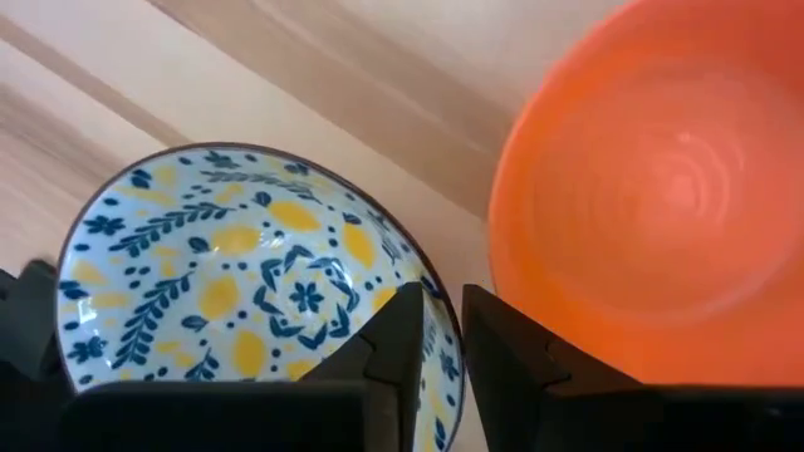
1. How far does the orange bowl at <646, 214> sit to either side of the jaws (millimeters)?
Right: 72mm
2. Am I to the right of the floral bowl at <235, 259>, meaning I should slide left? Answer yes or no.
Yes
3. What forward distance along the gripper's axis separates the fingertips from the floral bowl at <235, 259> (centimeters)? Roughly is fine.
4cm
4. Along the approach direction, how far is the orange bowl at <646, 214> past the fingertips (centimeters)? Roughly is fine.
4cm
